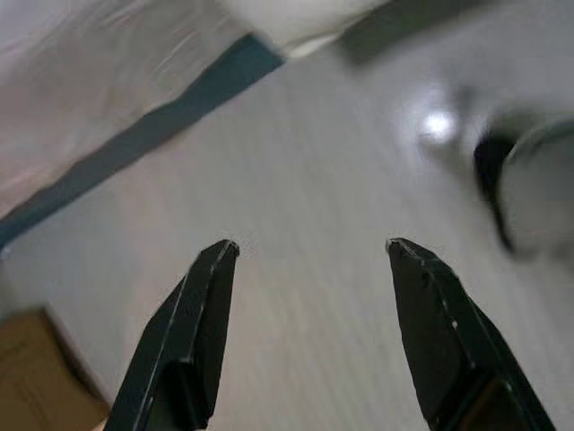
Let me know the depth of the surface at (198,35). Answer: 421 mm
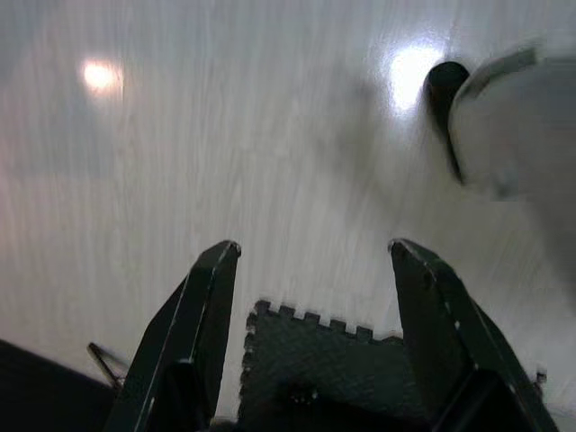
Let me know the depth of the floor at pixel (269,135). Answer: 649 mm
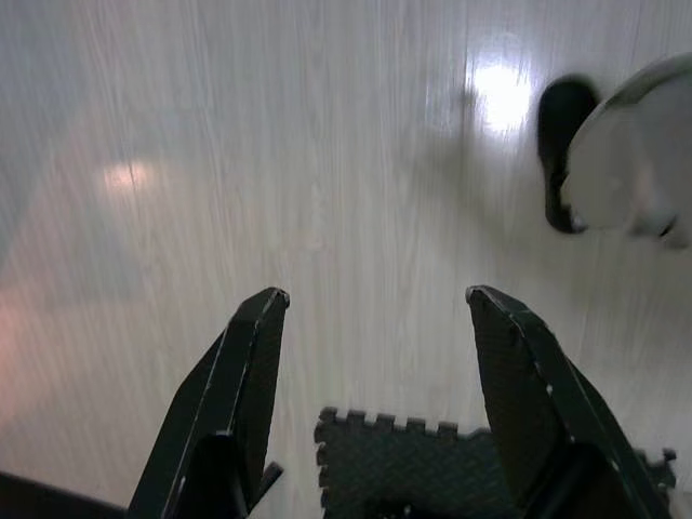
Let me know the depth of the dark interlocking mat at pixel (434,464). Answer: 787 mm
